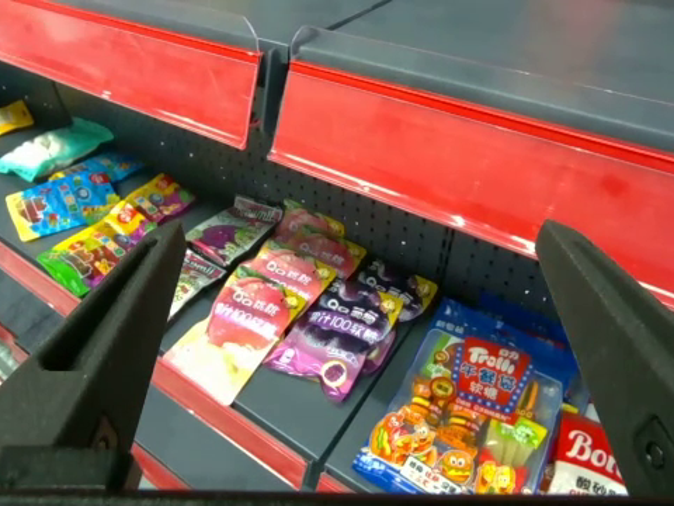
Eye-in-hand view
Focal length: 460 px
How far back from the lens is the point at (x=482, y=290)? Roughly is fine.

roughly 63 cm

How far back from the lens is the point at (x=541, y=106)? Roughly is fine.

roughly 15 cm

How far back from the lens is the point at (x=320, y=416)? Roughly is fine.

roughly 53 cm

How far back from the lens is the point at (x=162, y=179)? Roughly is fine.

roughly 87 cm

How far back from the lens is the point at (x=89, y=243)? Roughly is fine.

roughly 72 cm

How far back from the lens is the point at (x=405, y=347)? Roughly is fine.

roughly 60 cm

